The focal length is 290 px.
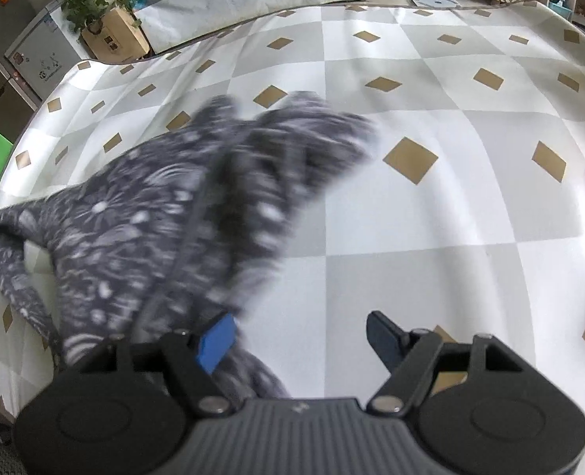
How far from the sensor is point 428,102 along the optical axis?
32.4 cm

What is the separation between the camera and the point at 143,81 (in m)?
0.622

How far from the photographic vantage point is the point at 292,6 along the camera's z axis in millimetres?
1137

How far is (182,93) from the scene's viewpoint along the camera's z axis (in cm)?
51.8

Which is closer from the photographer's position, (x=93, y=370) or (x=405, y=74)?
(x=93, y=370)

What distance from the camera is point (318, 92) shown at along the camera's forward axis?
396 millimetres

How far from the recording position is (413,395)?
0.057m

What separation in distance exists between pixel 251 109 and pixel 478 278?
14.67 inches

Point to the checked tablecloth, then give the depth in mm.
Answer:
[412,76], 375 mm

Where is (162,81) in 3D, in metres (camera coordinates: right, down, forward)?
(-0.316, -0.381, 0.590)

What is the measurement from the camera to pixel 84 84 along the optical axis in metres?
0.632

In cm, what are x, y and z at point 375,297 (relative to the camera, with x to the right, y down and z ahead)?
(6.4, 4.6, 21.7)

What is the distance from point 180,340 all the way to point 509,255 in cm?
24.9

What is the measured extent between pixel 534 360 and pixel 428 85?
1.219 ft

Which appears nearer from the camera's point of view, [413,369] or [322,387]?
[413,369]

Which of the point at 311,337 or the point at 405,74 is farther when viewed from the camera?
the point at 405,74

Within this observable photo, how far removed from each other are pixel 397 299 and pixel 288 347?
0.092 metres

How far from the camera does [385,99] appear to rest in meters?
0.347
